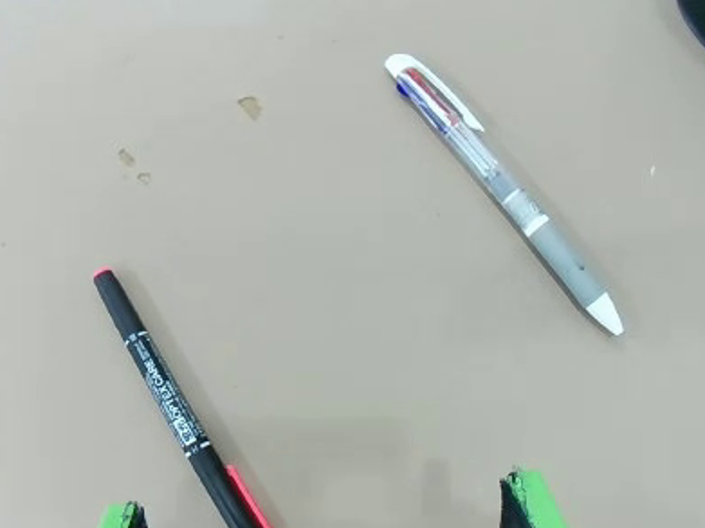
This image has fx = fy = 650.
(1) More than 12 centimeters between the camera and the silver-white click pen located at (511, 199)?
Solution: yes
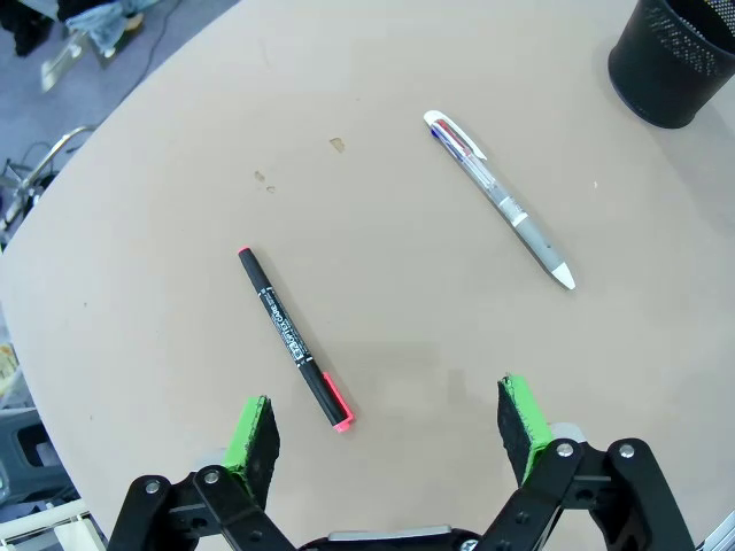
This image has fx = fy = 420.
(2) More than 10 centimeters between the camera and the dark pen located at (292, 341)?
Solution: yes
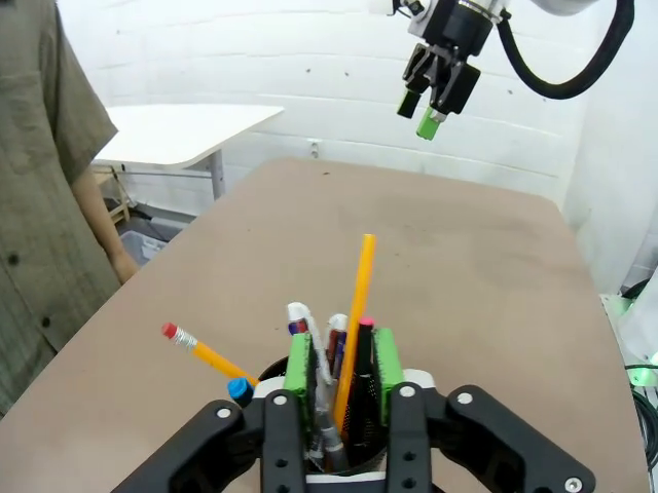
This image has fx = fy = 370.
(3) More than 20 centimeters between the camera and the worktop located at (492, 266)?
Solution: yes
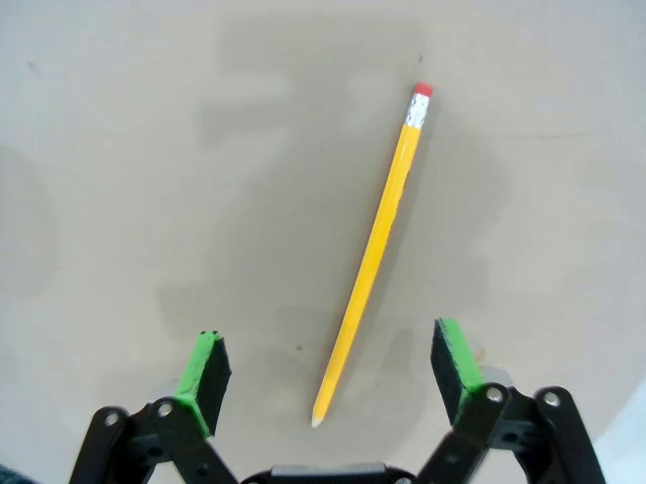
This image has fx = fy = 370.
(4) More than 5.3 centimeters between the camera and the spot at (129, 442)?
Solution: yes
